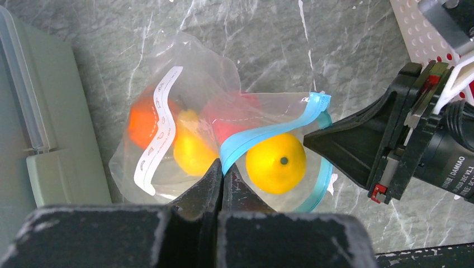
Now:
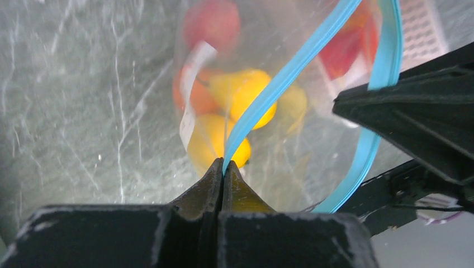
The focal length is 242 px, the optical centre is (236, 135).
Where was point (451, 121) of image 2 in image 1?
moved
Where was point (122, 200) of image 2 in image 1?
hidden
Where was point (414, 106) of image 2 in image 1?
moved
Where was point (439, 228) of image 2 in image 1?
out of view
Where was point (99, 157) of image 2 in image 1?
hidden
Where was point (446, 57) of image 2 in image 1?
moved
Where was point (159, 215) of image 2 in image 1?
on the gripper
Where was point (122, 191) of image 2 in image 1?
hidden
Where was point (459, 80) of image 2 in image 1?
moved
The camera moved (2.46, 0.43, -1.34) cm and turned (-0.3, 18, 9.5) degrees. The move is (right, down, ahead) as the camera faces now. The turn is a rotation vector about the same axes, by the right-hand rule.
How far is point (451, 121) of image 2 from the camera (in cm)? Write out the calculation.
In image 1: it moved, so can't triangulate
Estimated depth: about 11.9 cm
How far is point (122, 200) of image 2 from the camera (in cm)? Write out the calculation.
In image 1: hidden, so can't triangulate
Estimated depth: about 36.0 cm
